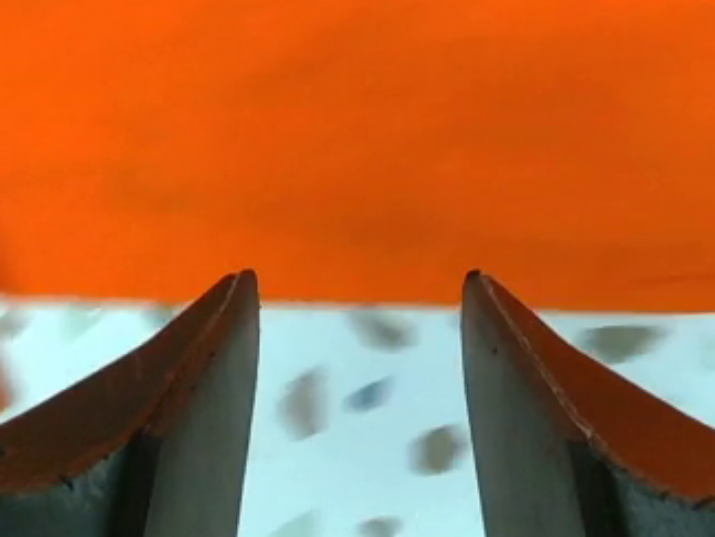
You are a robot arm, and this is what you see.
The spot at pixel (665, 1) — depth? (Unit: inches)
I'd estimate 7.7 in.

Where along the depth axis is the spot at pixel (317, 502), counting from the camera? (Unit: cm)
Somewhere near 25.4 cm.

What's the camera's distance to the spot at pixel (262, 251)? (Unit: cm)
Estimated at 23.4 cm.

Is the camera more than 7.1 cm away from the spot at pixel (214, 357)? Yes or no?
Yes.

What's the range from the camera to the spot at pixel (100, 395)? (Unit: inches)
It's roughly 3.6 in from the lens.

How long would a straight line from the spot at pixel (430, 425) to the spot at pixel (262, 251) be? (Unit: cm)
Around 6.5 cm.

